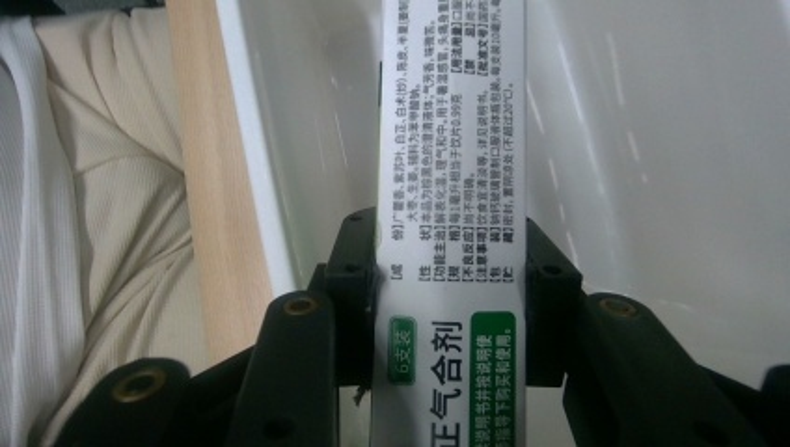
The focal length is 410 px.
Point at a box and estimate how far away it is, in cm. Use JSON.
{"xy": [451, 138], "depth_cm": 8.2}
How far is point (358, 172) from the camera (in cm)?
25.6
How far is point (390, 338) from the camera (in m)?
0.079
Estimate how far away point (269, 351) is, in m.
0.062
